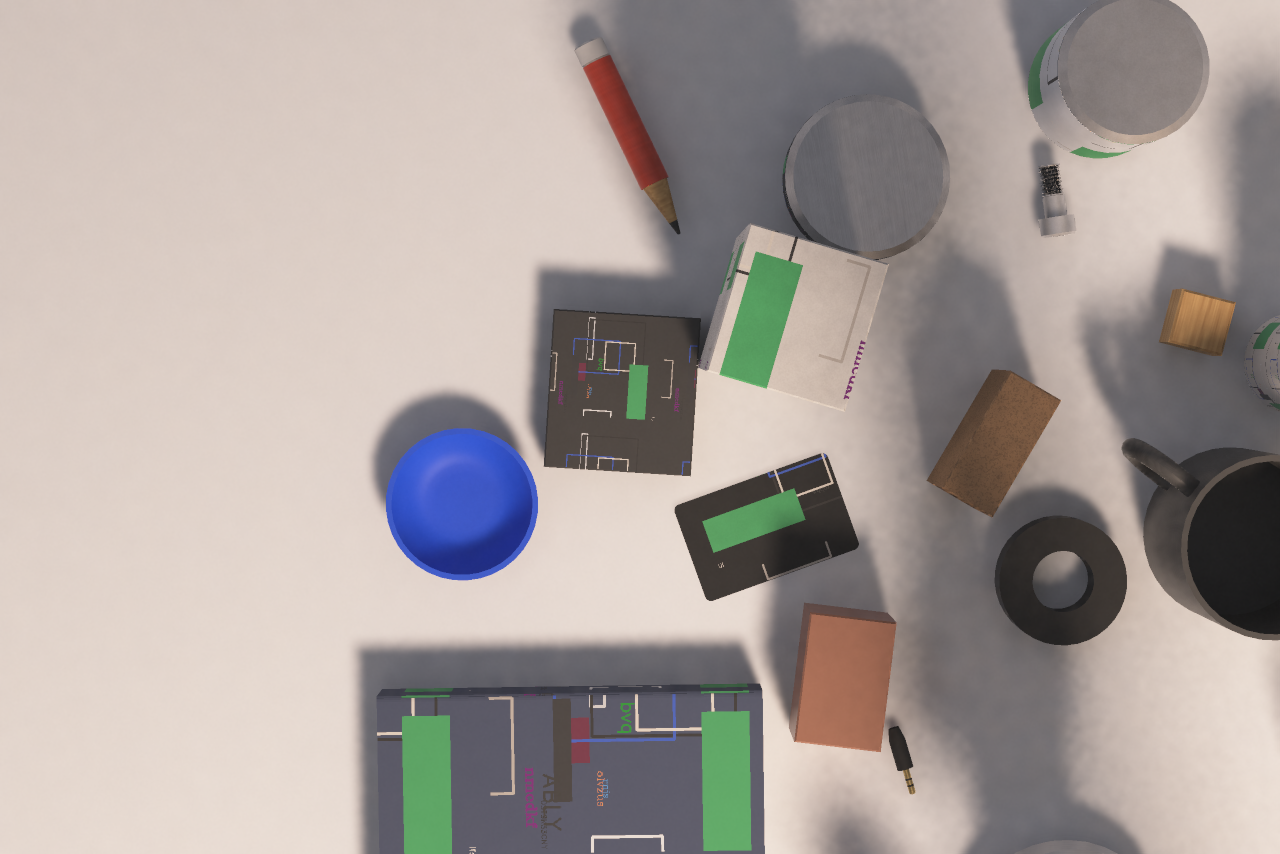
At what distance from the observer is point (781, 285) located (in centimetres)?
124.7

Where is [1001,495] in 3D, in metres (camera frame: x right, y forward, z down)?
(0.181, 1.360, 0.034)

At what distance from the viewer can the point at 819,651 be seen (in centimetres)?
138.3

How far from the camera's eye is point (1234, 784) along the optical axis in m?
1.44

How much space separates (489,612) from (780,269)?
292 millimetres

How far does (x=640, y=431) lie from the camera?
1407mm

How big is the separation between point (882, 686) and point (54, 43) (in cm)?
54.6

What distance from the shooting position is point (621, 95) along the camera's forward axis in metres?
1.41

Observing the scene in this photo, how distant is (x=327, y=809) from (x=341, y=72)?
0.39m

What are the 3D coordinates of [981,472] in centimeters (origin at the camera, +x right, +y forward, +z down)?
(17.1, 136.0, 2.3)

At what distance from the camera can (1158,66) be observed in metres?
1.32

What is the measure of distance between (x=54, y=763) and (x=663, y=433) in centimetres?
36.8

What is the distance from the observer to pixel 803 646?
1.40 metres

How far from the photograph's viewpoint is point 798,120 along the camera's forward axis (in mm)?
1428

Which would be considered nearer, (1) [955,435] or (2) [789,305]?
(2) [789,305]
